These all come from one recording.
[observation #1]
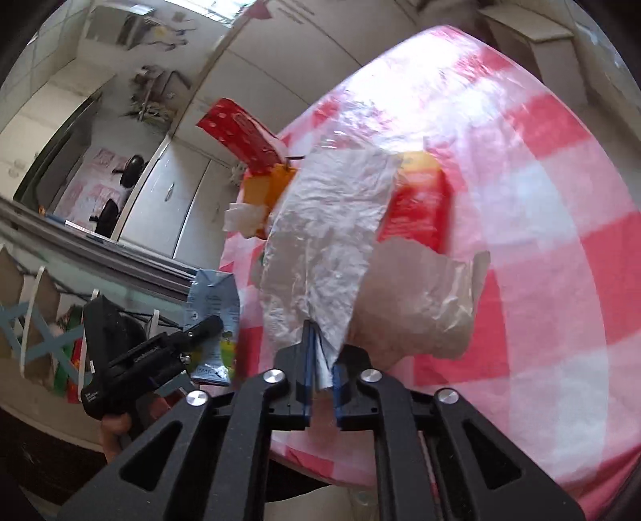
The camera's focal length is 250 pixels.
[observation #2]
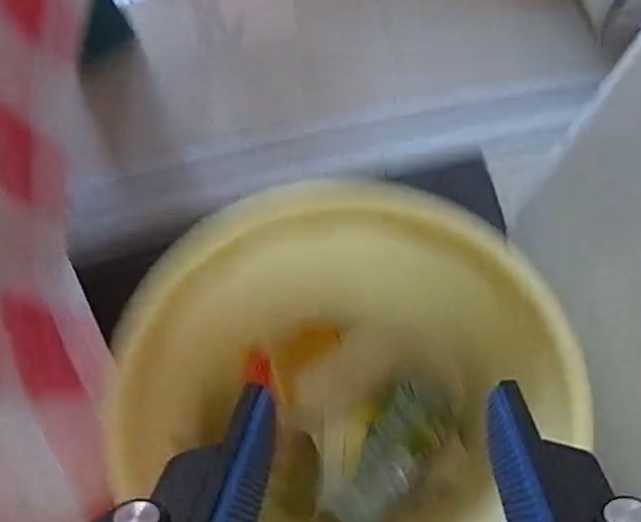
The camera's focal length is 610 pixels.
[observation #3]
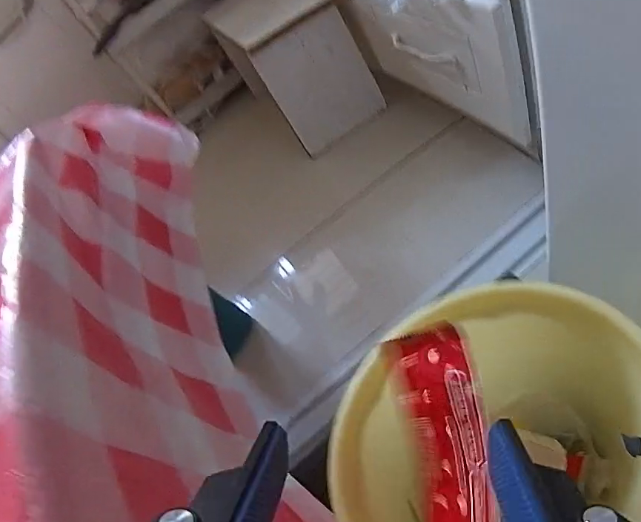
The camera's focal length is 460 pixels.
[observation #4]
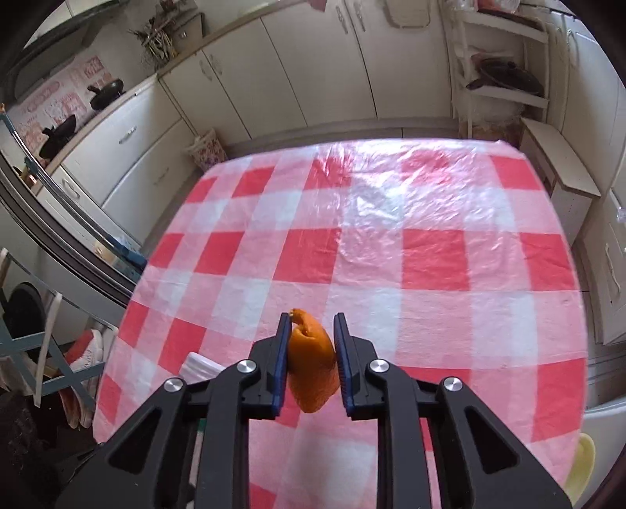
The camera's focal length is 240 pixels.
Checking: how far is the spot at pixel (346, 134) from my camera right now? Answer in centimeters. 106.3
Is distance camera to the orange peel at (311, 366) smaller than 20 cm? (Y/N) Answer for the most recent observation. Y
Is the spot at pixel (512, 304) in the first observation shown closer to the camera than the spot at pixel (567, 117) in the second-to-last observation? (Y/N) Y
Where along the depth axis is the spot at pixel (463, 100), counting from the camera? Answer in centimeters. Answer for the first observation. 15.8
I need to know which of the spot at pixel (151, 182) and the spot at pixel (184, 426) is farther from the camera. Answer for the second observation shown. spot at pixel (151, 182)
